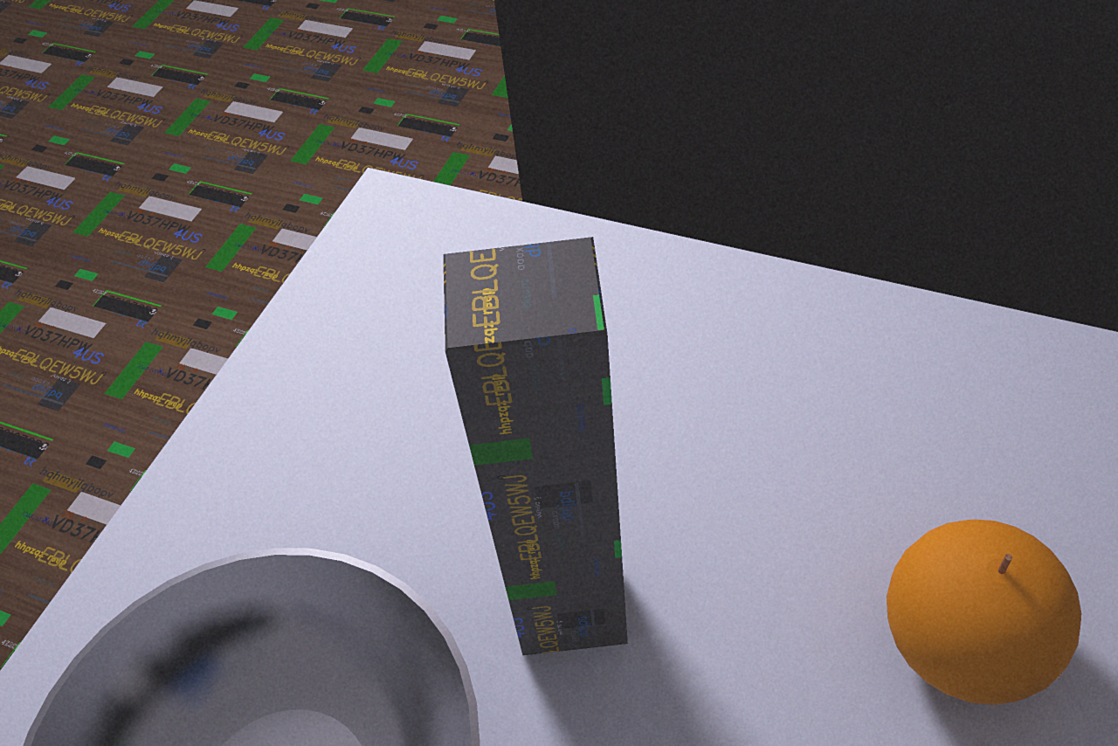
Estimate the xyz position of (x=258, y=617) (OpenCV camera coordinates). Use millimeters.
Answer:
(-122, 99, 432)

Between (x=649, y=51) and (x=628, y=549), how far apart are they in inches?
16.56

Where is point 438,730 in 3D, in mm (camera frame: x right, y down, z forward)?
(-45, 134, 400)

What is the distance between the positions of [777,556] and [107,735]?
0.278 m

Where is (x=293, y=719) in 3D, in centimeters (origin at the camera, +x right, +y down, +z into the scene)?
(-10.6, 13.9, 42.7)

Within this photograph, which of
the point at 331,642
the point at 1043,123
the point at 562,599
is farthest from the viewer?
the point at 1043,123

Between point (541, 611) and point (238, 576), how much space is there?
0.402 feet

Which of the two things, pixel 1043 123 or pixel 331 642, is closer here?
pixel 331 642

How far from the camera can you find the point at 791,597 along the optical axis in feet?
1.467

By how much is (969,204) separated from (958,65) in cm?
11.5

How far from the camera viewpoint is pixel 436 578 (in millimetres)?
466

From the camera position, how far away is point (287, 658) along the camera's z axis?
0.435 meters

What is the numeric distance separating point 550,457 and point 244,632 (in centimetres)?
18.1

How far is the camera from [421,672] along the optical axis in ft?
1.348

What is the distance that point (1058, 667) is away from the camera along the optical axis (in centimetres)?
37.9

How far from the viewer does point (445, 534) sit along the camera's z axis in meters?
0.479

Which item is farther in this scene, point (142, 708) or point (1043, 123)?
point (1043, 123)

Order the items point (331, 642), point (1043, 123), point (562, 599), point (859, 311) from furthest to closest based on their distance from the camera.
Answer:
point (1043, 123)
point (859, 311)
point (331, 642)
point (562, 599)

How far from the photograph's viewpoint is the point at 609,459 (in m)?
0.331

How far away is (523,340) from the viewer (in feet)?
0.934

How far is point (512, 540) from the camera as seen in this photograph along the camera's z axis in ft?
1.199

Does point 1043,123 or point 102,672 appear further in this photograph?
point 1043,123
